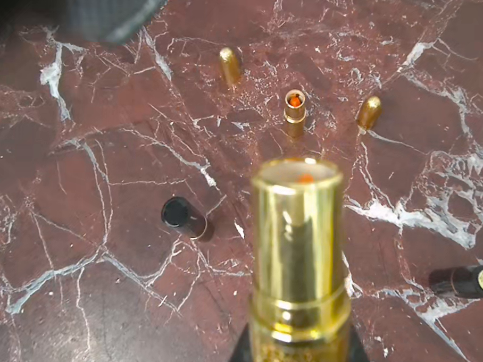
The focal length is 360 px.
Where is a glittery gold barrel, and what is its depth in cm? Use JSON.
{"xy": [299, 300], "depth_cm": 6.0}
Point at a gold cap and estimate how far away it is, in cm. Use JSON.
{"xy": [369, 111], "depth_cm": 32.3}
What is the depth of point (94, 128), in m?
0.35
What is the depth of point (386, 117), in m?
0.35
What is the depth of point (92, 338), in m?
0.28
